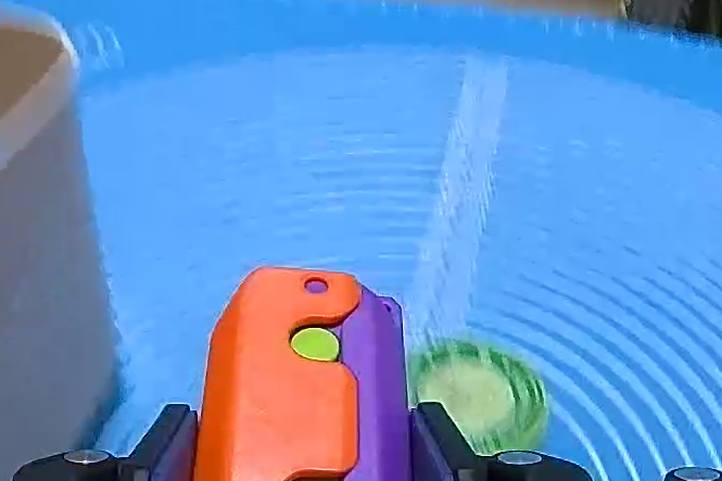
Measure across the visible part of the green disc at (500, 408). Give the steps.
True size ≈ 4.4 cm
Opposite edges: (427, 347), (542, 442)
Size in the image = √((542 − 427)² + (442 − 347)²) = 149 px
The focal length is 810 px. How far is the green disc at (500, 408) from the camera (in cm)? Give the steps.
Distance from the camera = focal length × true size / size in the image = 810 × 4.4 / 149 = 23.9 cm
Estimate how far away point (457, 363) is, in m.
0.235
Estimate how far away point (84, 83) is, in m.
0.429
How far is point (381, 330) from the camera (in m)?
0.141
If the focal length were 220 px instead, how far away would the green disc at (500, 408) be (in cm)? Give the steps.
Distance from the camera = focal length × true size / size in the image = 220 × 4.4 / 149 = 6.5 cm
